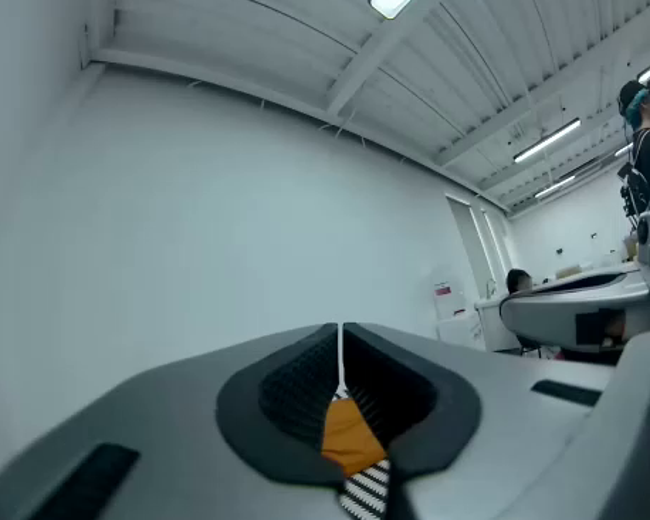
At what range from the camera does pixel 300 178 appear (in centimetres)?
137.3

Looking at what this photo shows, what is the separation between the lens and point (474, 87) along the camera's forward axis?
1423mm

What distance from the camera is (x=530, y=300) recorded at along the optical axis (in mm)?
109

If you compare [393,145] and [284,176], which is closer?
[284,176]

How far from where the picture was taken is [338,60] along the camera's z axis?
116.3cm

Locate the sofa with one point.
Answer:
(348, 432)

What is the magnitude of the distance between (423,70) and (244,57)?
1.47m

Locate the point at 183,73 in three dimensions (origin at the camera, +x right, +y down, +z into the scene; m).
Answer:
(-0.955, -1.163, 0.929)

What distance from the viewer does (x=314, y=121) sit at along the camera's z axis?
1.59m

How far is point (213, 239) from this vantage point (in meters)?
1.00

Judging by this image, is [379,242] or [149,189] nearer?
[149,189]

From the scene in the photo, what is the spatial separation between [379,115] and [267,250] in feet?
5.61

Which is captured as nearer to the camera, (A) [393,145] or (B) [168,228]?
(B) [168,228]

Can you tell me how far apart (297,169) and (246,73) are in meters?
0.85

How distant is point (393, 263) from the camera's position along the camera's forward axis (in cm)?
164.1

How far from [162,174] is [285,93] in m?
1.05

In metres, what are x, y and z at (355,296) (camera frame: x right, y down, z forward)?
(0.193, 0.234, 1.370)

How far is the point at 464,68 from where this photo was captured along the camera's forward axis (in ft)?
4.05
